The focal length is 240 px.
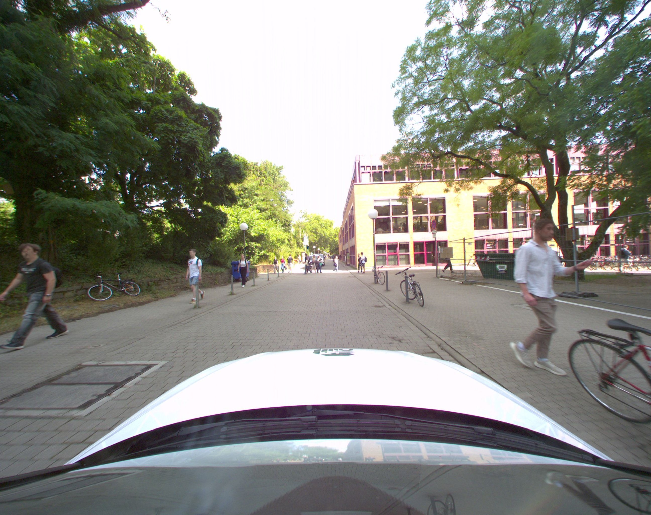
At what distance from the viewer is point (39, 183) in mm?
7578

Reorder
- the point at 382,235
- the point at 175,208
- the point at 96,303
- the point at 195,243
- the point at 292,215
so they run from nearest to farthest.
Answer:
the point at 96,303, the point at 195,243, the point at 175,208, the point at 382,235, the point at 292,215

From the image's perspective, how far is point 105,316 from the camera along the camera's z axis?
6.69 metres

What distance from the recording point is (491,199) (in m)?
14.6

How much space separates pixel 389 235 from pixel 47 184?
24.1 metres

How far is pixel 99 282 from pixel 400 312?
10.2m

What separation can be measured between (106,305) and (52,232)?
317cm

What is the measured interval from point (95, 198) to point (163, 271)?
401 cm

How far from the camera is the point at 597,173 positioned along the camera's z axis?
6.02m

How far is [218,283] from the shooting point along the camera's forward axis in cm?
1458

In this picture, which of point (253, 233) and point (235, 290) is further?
point (253, 233)

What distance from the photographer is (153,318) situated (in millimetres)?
6334

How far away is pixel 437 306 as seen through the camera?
6.72 metres

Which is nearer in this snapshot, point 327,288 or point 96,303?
point 96,303

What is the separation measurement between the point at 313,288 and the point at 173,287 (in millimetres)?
6558

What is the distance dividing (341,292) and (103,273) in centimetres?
893

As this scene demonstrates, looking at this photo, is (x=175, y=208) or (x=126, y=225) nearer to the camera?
(x=126, y=225)

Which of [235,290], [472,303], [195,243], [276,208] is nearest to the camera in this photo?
[472,303]

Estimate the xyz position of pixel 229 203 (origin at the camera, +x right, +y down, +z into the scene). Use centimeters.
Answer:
(-598, -312, 1457)

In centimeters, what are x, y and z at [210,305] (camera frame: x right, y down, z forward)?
(-392, 161, 798)

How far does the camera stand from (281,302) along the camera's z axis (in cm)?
842

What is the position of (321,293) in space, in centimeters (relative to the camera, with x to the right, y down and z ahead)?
(-36, 157, 1036)

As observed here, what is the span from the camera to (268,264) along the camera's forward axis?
2506cm
